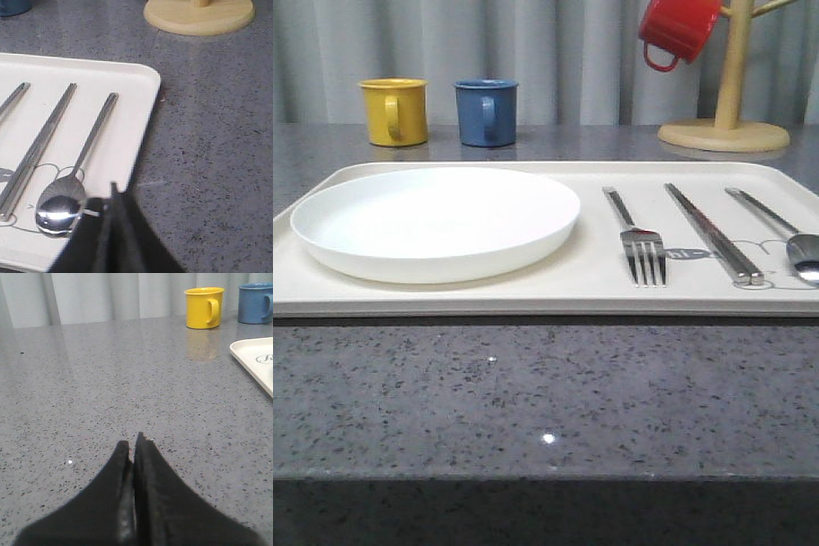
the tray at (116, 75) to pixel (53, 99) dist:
7.8 cm
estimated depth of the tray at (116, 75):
48.1 cm
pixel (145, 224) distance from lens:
9.8 cm
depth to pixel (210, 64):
49.9 cm
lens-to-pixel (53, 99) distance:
44.5 cm
